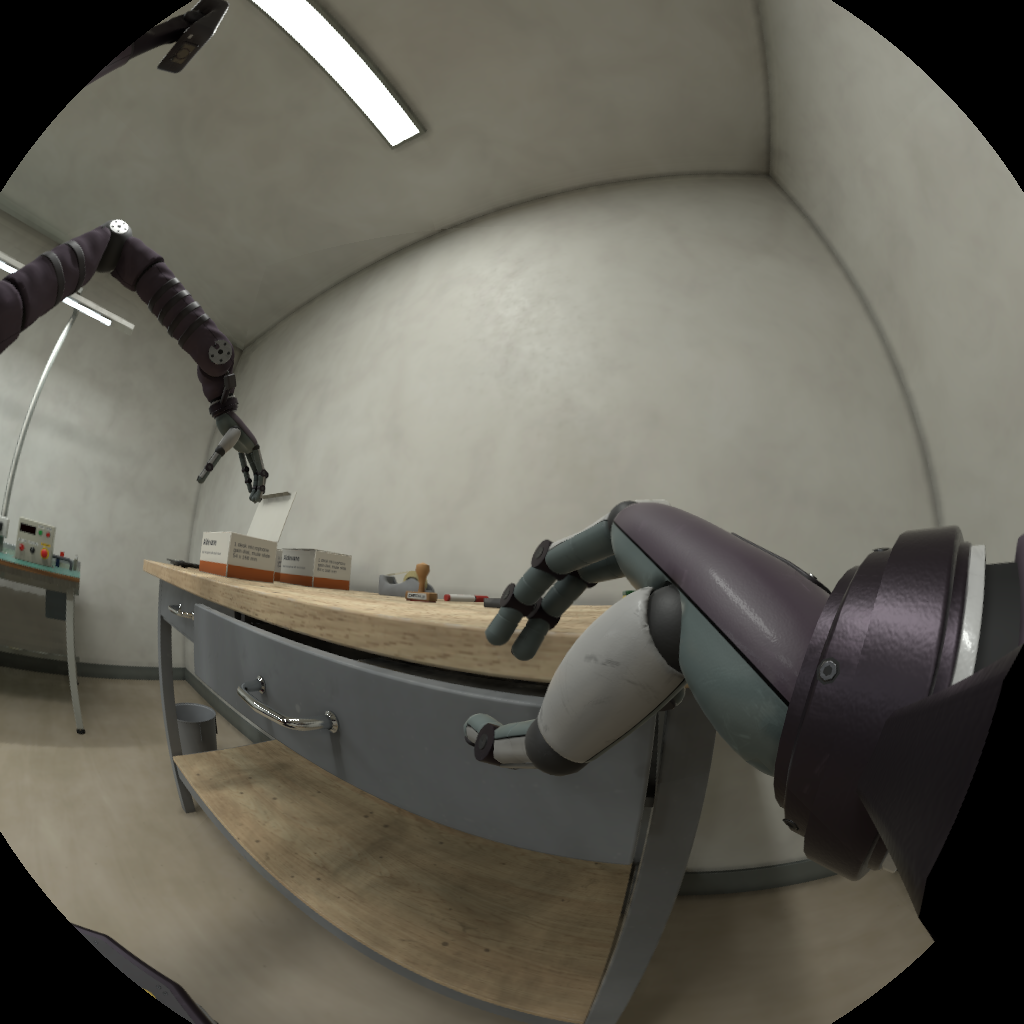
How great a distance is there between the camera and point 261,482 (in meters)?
0.608

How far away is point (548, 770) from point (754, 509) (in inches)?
35.16

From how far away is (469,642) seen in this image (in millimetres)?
259

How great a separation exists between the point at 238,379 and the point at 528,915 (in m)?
3.402

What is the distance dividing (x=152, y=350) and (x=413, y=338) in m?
2.322

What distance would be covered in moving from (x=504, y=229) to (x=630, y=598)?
184.7cm

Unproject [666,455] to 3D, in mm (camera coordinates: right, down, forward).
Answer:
(400, -146, 876)

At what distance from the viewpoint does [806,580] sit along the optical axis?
0.195 ft

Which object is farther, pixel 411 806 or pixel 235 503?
pixel 235 503

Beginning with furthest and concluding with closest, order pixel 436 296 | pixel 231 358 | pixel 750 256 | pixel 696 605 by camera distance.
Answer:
1. pixel 436 296
2. pixel 750 256
3. pixel 231 358
4. pixel 696 605

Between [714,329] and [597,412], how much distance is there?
18.48 inches

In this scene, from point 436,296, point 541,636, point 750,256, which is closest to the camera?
point 541,636

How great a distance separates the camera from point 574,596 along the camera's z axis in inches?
7.42

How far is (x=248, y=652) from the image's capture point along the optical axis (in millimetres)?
321

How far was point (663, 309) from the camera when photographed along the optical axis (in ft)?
3.157

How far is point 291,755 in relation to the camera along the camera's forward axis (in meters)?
0.941

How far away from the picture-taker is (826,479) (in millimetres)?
687

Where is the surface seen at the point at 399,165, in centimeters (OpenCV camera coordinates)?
(-53.2, -163.9, 110.3)

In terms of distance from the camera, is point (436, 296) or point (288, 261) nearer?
point (436, 296)

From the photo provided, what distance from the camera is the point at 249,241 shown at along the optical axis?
4.390ft

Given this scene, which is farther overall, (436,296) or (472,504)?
(436,296)

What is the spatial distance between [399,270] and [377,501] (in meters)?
1.306

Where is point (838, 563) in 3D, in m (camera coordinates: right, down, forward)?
(0.806, 0.127, 0.636)
